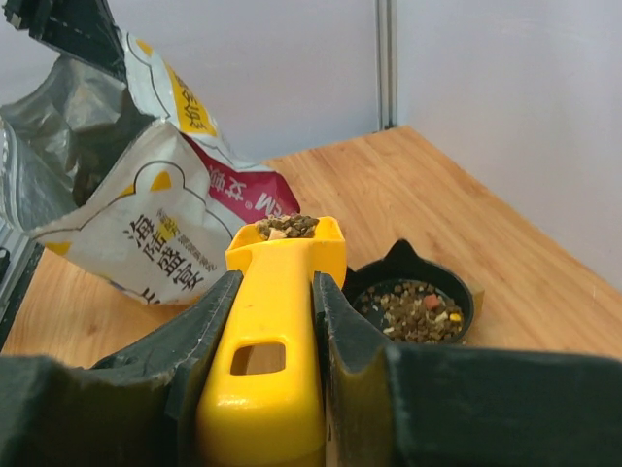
Prompt: Is pixel (128, 176) in front of pixel (513, 161), as seen from the camera? Write 1 for yes and 0 for no.
Response: 1

Prompt: Camera-to-pixel (23, 386) range?
Response: Maybe 34mm.

Prompt: For the log: distance between pixel (293, 136) and pixel (157, 146)?
Response: Estimated: 598mm.

